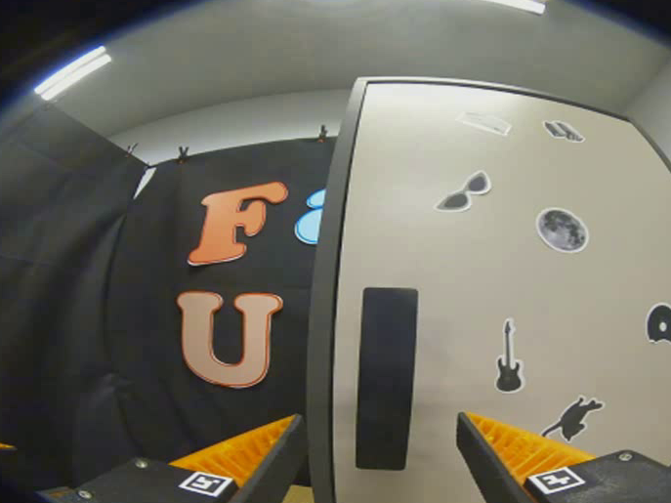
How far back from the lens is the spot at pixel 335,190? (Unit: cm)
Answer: It's roughly 26.1cm from the lens.
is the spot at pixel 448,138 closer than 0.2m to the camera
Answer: No
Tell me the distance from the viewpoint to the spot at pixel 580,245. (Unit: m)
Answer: Maybe 0.204m.
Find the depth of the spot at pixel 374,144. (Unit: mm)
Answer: Looks like 290mm.
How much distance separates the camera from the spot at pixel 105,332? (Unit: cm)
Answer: I'd say 72.3cm.
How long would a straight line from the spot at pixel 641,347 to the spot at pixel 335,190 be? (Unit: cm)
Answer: About 28.9cm.
